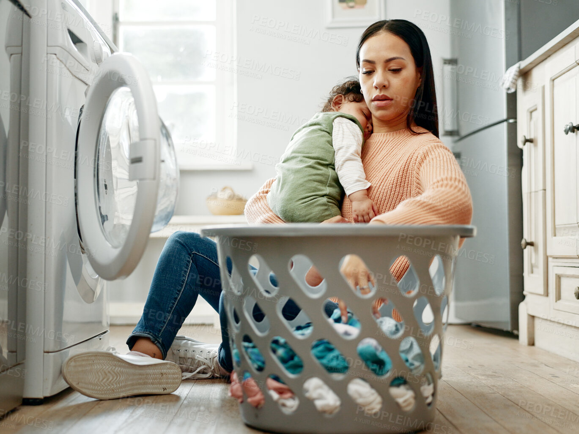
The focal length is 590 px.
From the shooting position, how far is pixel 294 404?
853 millimetres

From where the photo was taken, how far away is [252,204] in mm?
1263

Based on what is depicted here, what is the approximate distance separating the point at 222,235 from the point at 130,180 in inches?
7.2

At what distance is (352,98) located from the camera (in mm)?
1311

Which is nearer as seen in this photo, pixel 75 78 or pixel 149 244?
pixel 75 78

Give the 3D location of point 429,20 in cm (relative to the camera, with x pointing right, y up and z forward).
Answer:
(64, 91, 275)

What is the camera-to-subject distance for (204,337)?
2066mm

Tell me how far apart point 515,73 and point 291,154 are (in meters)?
1.25

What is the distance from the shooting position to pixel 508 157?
2142 mm

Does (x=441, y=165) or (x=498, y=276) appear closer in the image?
(x=441, y=165)

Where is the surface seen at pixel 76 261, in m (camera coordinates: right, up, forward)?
(-0.44, -0.09, 1.19)

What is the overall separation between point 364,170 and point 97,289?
2.19 ft

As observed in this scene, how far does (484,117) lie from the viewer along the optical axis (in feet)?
7.61

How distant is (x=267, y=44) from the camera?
2.74m

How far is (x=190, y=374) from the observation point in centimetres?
133

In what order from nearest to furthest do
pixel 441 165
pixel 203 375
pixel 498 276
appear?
pixel 441 165 < pixel 203 375 < pixel 498 276

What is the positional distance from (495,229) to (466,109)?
565 mm

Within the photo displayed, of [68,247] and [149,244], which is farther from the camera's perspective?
[149,244]

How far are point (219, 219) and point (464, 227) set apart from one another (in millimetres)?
1784

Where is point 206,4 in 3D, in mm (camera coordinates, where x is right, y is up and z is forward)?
(-410, 1052, 2886)

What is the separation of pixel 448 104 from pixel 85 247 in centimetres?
201

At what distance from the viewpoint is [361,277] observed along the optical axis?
86 centimetres

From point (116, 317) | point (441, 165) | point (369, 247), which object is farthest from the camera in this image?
point (116, 317)
